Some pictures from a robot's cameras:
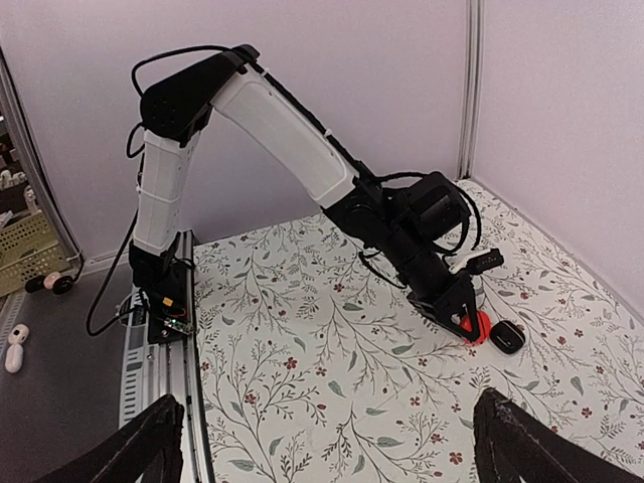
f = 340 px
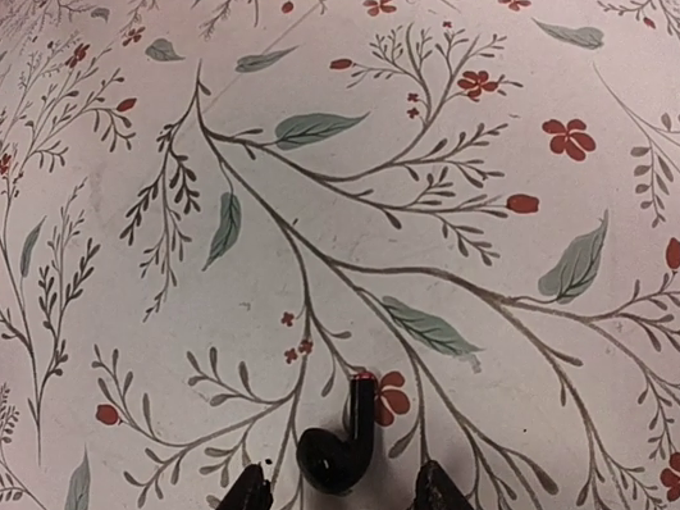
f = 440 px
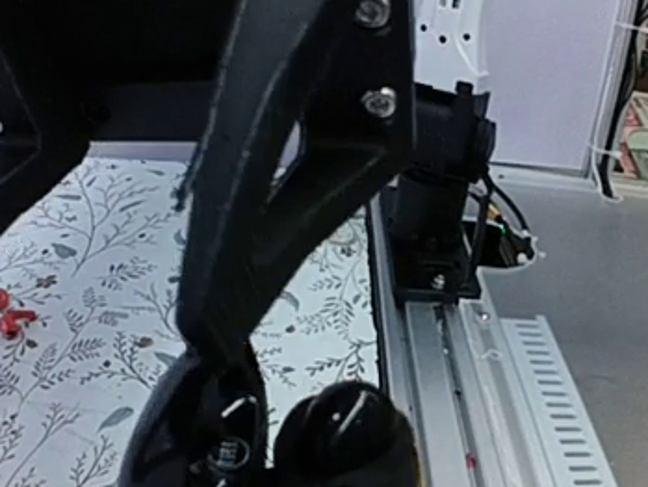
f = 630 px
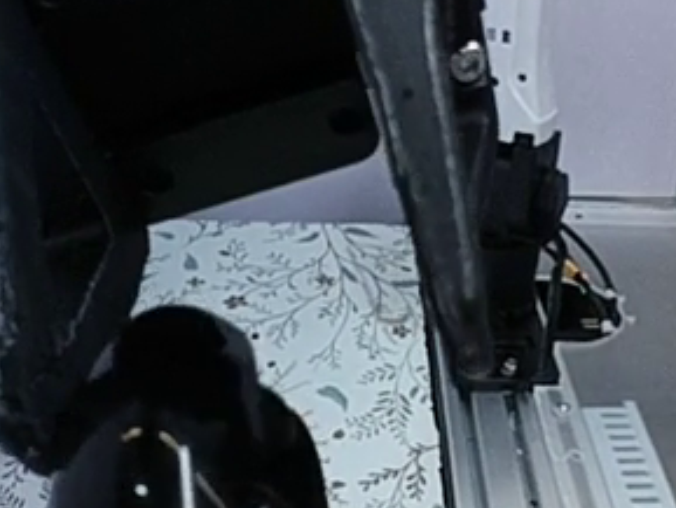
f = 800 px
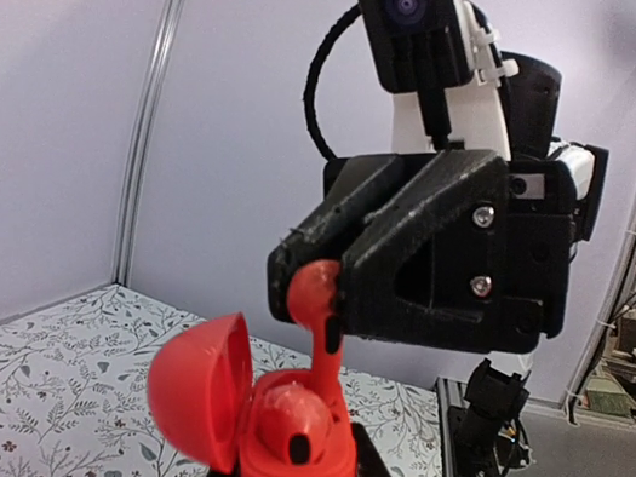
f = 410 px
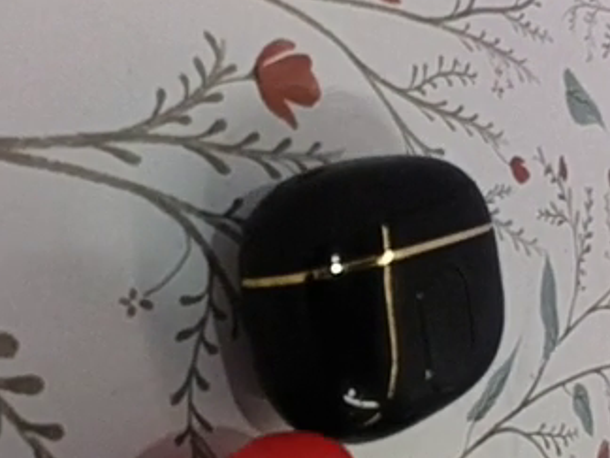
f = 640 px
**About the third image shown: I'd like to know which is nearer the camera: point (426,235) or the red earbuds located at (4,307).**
the red earbuds located at (4,307)

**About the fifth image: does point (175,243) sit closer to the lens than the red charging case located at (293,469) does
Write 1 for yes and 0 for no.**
0

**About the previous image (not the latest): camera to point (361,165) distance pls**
~13.8 centimetres

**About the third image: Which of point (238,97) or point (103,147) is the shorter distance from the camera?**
point (238,97)

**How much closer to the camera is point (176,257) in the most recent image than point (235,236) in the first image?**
62.1 centimetres

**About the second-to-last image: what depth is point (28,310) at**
~61.3 centimetres

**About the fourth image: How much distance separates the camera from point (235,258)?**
~66.9 centimetres

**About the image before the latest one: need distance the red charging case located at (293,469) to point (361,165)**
~10.2 centimetres

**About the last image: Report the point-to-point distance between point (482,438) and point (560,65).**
~12.1 centimetres

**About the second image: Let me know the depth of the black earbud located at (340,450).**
~10.3 centimetres

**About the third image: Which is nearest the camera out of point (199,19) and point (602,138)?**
point (199,19)

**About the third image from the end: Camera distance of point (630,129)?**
~74.6 centimetres

